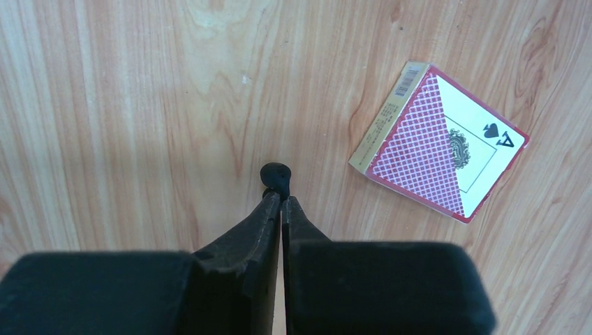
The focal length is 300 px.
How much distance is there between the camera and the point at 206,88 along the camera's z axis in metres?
0.144

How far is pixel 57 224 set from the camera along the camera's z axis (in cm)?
15.0

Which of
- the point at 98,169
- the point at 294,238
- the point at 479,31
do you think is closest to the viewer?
the point at 294,238

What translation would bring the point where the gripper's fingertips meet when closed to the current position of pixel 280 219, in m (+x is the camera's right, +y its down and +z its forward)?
(0.000, 0.007, -0.010)

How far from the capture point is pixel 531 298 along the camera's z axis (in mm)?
283

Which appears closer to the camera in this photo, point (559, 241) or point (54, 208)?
point (54, 208)

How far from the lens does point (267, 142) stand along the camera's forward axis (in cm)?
16.2

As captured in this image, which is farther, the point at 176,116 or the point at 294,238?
the point at 176,116

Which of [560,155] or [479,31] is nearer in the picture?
[479,31]

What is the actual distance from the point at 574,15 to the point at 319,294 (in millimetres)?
248

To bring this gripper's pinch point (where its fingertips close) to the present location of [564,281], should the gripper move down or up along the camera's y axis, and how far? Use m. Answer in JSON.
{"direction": "down", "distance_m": 0.094}

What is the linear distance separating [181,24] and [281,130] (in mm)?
68

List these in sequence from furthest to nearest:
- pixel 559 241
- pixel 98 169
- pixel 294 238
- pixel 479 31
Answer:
pixel 559 241
pixel 479 31
pixel 98 169
pixel 294 238

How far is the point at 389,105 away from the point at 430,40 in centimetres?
4.3

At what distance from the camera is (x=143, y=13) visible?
127mm

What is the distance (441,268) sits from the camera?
3.3 cm

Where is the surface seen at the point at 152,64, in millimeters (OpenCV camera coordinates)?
(-64, -46, 135)

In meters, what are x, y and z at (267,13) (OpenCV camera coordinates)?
(-0.012, -0.071, 0.139)

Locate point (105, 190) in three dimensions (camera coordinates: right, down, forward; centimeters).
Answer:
(-9.4, 1.2, 14.9)

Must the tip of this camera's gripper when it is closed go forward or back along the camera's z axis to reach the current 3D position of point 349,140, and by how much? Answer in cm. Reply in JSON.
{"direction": "forward", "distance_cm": 2.4}

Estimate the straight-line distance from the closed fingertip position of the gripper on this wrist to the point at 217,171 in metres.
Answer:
0.039

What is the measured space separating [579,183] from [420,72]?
19.9 cm

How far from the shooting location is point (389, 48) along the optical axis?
6.29 inches

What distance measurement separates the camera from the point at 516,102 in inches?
7.64

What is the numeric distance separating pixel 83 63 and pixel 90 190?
6.0 centimetres

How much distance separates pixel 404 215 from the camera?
0.205m

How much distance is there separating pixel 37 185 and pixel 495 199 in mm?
285
